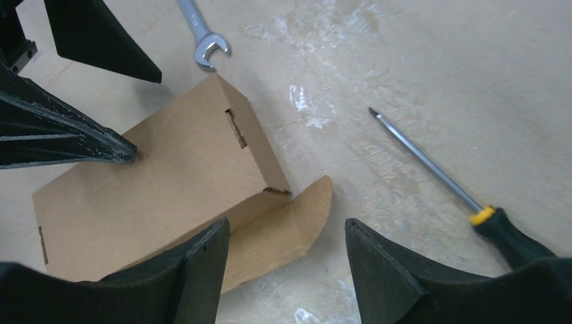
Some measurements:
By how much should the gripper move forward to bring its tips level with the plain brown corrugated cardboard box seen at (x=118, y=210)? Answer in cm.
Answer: 3.5cm along the approach axis.
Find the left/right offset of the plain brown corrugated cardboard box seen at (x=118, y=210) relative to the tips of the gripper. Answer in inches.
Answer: Probably 4.7in to the left.
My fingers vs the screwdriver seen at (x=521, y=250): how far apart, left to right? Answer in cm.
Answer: 13.2cm to the right, approximately.
